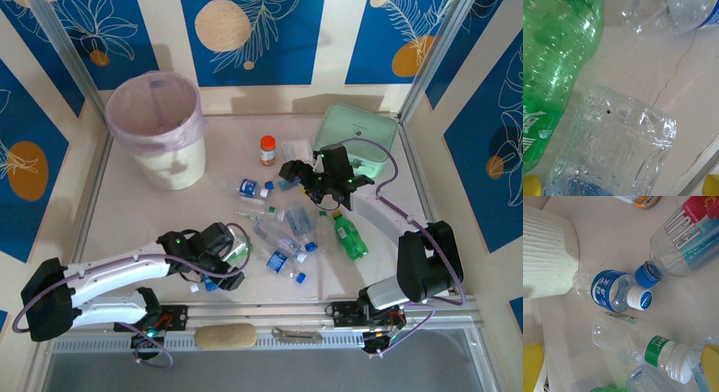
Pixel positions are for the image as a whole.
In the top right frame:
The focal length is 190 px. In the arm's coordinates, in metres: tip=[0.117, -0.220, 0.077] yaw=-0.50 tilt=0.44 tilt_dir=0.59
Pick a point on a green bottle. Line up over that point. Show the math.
Green bottle: pixel (523, 81)
Where the gripper would land: (617, 175)
Offset right in the image ≈ -0.045 m
Offset up in the image ≈ 0.052 m
Image right, in the arm's axes = (cos(yaw), sin(yaw)) = (cos(-0.50), sin(-0.50)) = (0.878, -0.479)
Image up, in the arm's axes = (-sin(yaw), cos(yaw)) = (0.479, 0.878)
Move = offset right * image right + offset up * image up = -0.045 * (0.878, -0.479) + 0.052 * (0.479, 0.878) = (-0.015, 0.067) m
Target = tip + move = (0.117, -0.220) + (-0.015, 0.067) = (0.102, -0.153) m
Distance to move = sqrt((-0.015)^2 + 0.067^2) = 0.069 m
Lined up to begin with (within 0.02 m)? 0.069 >= 0.02, so no
